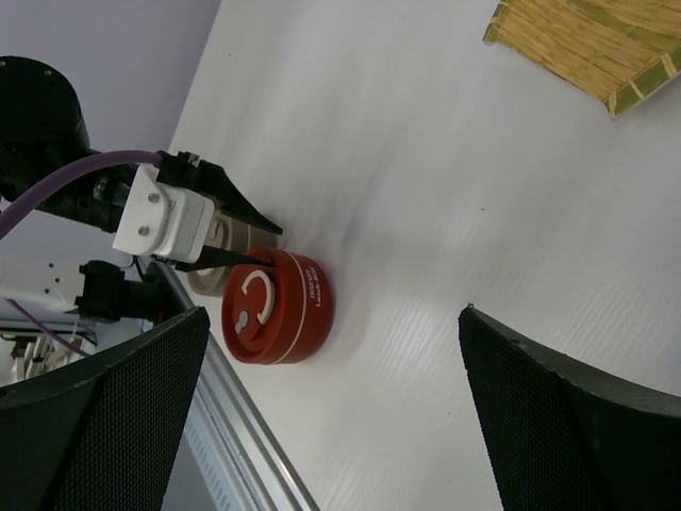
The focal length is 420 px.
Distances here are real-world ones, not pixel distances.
Q: How much is the distance from the spot at pixel <620, 230> to the spot at pixel <79, 388>? Use a full sentence.
A: The straight-line distance between the spot at pixel <620, 230> and the spot at pixel <79, 388> is 27.9 centimetres.
Q: Tell me if the spot at pixel <620, 230> is nearer to the camera than 40 centimetres. Reply YES or NO.
A: YES
Q: What distance is the spot at pixel <81, 101> from the camera at? Use a full sentence.
A: In camera coordinates, the spot at pixel <81, 101> has a depth of 77.3 centimetres.
Q: Can you see whether the spot at pixel <79, 388> or the spot at pixel <628, 179> is farther from the camera? Use a full sentence.
A: When the spot at pixel <79, 388> and the spot at pixel <628, 179> are compared by camera distance, the farther is the spot at pixel <628, 179>.
Q: Give me the range from the camera to the spot at pixel <67, 232>. Use a full sentence.
A: Along the camera's viewing axis, the spot at pixel <67, 232> is 86.7 centimetres out.
